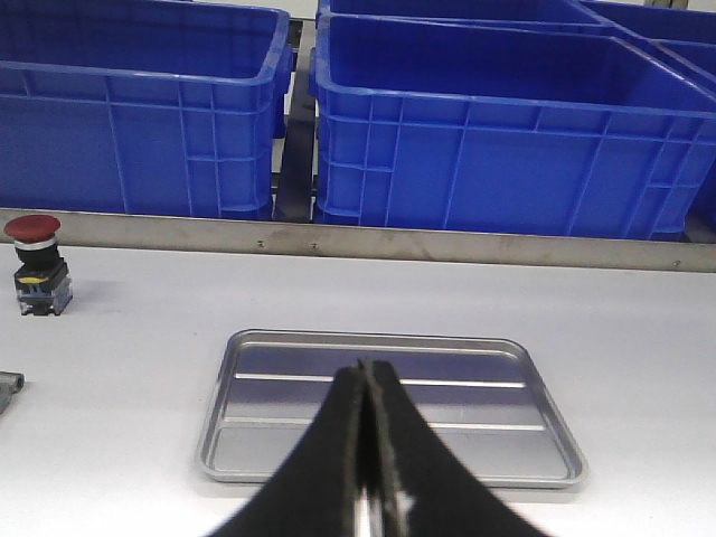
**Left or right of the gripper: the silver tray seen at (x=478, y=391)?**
Right.

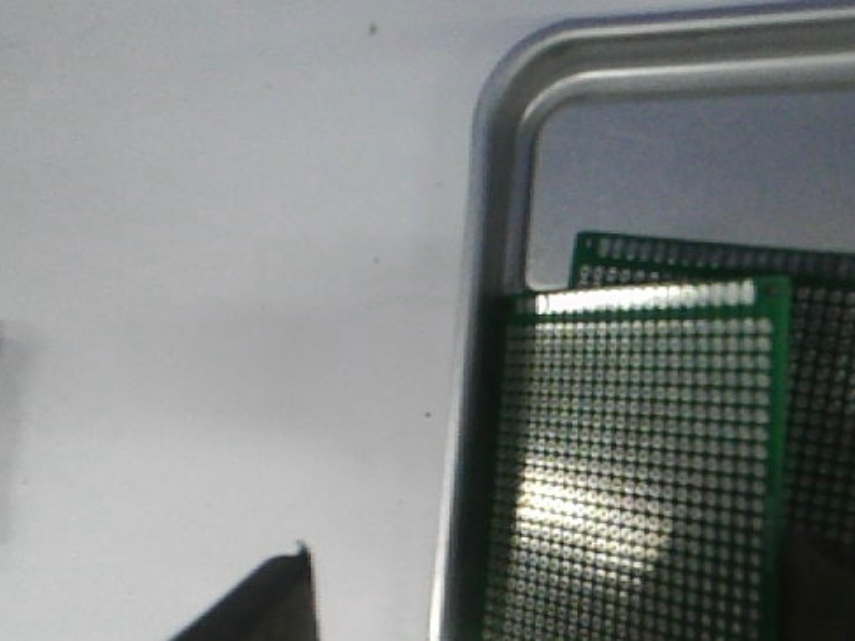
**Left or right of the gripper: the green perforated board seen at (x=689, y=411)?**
Right.

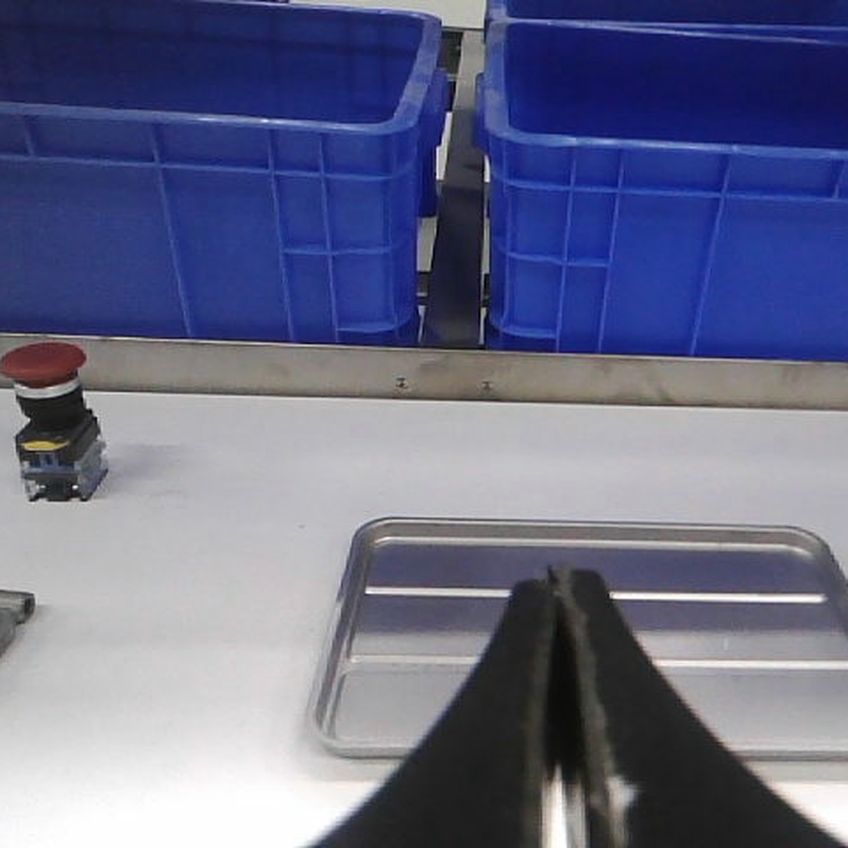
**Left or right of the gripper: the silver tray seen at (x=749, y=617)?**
Right.

